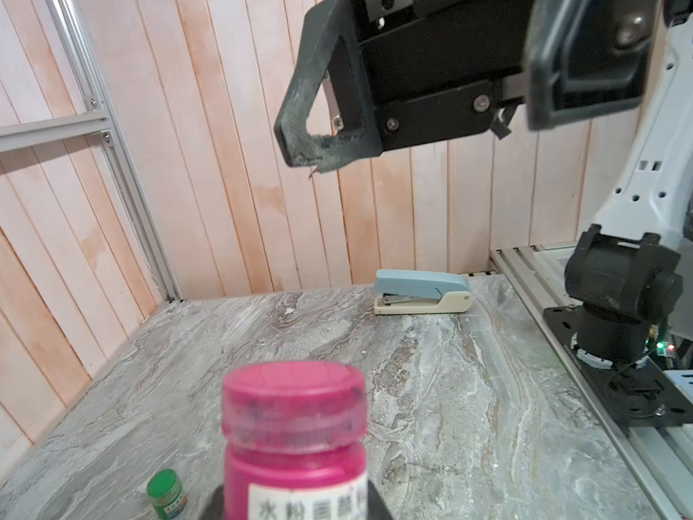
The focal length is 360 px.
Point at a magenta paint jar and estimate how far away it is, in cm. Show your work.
Position in the image: (293, 500)
Edge pixels: (225, 477), (366, 477)
Size in the image = 366 − 225 = 141 px
Real size ≈ 2.8 cm
Distance from the camera = focal length × real size / size in the image = 360 × 2.8 / 141 = 7.1 cm
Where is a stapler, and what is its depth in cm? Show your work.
Position in the image: (411, 292)
Edge pixels: (375, 291), (469, 291)
Size in the image = 469 − 375 = 94 px
Real size ≈ 13.8 cm
Distance from the camera = focal length × real size / size in the image = 360 × 13.8 / 94 = 52.9 cm
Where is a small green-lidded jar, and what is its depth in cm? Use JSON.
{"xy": [168, 498], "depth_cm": 36.8}
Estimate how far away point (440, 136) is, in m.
0.159
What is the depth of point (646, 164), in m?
0.345
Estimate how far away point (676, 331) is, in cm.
43.8
